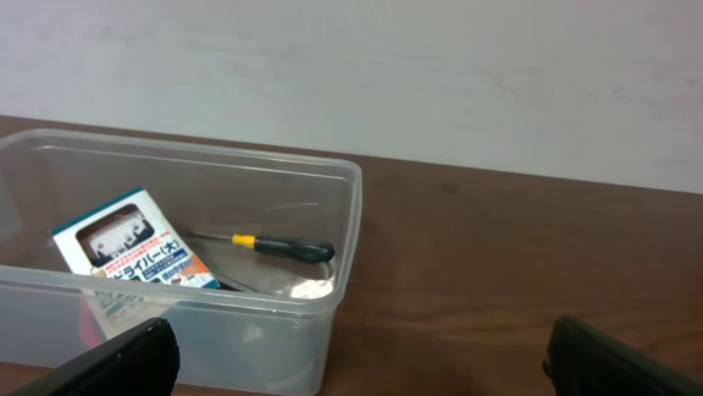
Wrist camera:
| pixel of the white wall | x=457, y=72 |
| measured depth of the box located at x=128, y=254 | 30 cm |
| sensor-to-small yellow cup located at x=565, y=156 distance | no small yellow cup in view |
